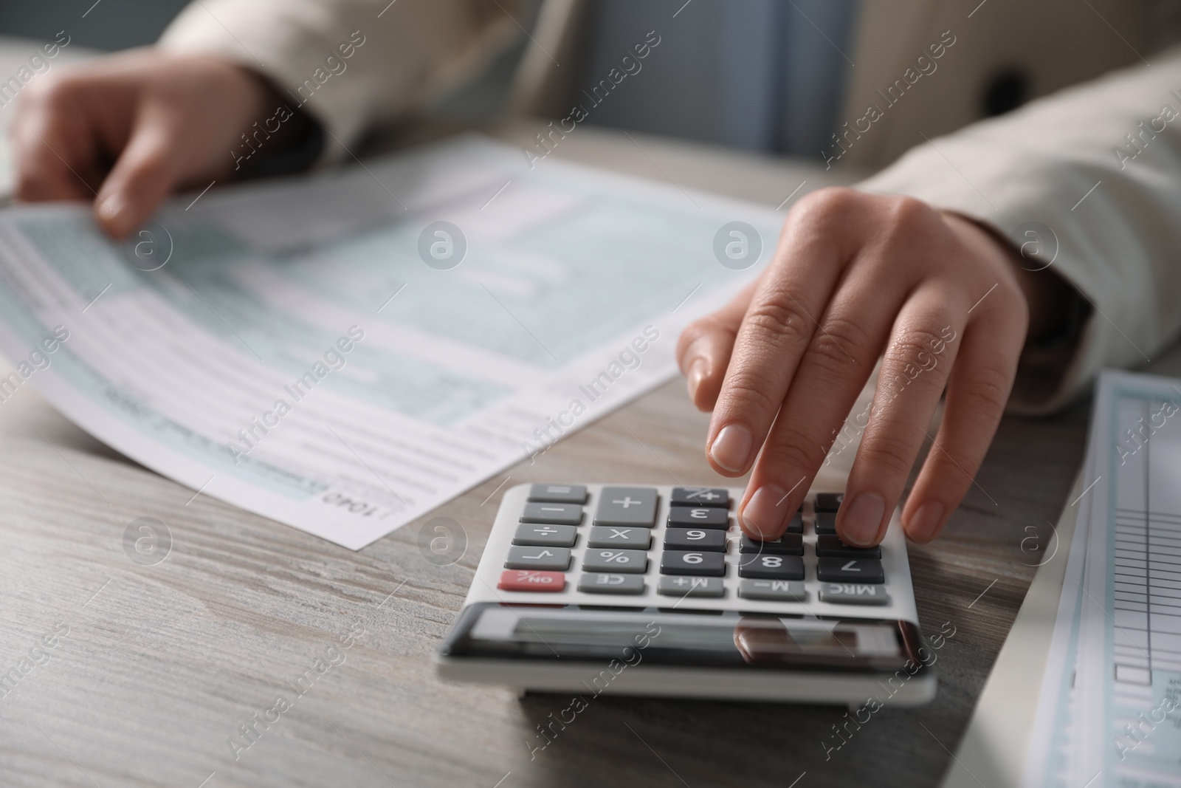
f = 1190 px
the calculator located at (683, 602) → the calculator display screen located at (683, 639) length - 1.6 cm
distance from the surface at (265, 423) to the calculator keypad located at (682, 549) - 15.6 cm
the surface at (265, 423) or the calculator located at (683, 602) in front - The calculator located at (683, 602)
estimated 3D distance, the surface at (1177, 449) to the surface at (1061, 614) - 9.4 cm
